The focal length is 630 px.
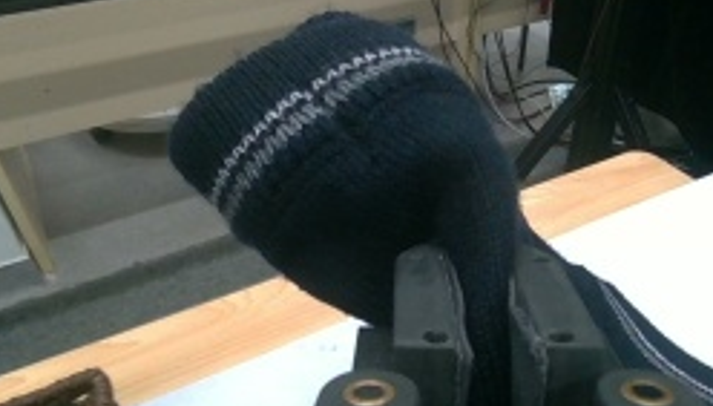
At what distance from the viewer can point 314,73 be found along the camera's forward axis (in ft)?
0.325

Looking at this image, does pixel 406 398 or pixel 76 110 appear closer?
pixel 406 398

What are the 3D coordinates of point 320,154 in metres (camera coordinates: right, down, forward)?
(-0.005, -0.007, 0.095)

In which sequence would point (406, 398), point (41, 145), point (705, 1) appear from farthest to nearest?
1. point (41, 145)
2. point (705, 1)
3. point (406, 398)

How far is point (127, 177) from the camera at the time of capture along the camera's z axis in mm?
1816

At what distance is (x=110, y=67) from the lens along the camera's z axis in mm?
1360

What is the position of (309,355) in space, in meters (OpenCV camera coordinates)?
(-0.035, 0.115, 0.465)

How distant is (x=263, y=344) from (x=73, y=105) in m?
1.046

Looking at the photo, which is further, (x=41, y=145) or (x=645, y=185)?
(x=41, y=145)

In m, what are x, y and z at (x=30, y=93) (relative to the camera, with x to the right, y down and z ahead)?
(-0.640, -0.212, 1.308)

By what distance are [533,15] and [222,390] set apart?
63.81 inches

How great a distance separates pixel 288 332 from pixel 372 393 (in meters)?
0.454

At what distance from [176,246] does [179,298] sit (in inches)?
7.19

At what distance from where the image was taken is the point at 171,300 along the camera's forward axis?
139.5 cm

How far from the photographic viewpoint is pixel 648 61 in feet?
5.001

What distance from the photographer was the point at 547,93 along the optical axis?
6.893 ft

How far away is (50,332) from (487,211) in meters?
1.438

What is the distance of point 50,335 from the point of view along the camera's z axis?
1.331 m

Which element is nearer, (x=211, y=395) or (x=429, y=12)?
(x=211, y=395)

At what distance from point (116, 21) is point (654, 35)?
120.6 cm

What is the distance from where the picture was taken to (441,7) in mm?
1626

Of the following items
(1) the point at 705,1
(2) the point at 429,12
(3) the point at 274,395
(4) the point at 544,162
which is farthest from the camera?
(4) the point at 544,162

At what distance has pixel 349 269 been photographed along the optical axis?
0.102 metres
